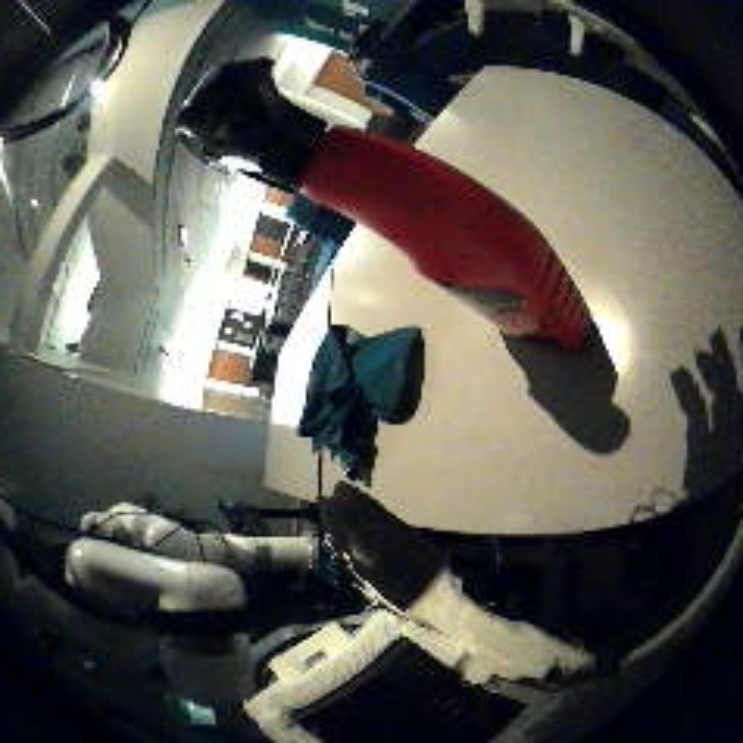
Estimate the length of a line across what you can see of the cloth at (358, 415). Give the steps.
Real span ≈ 23.0 cm
Edge pixels: (346, 467), (377, 337)
Span in the image = √((377 − 346)² + (467 − 337)²) = 134 px
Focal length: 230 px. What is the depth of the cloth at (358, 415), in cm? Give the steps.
Depth = focal length × real span ÷ span in the image = 230 × 23.0 ÷ 134 = 39.5 cm
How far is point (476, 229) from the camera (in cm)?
8.2
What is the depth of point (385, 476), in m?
0.340
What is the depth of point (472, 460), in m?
0.222
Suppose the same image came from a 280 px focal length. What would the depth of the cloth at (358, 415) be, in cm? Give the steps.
Depth = focal length × real span ÷ span in the image = 280 × 23.0 ÷ 134 = 48.1 cm
